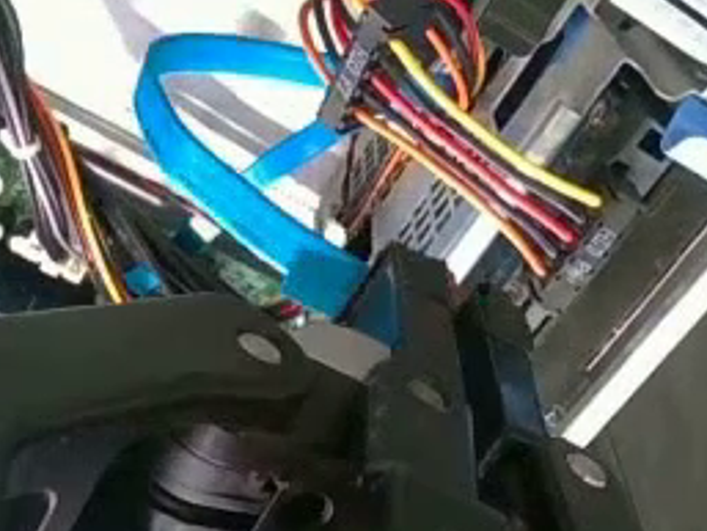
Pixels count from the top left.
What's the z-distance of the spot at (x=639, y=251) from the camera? 7.7 inches.
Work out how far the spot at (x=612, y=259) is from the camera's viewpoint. 7.7 inches.
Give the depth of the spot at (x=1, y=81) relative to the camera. 10.2 inches.
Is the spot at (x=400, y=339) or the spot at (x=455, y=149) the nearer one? The spot at (x=400, y=339).
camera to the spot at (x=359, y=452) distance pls 4.4 inches.
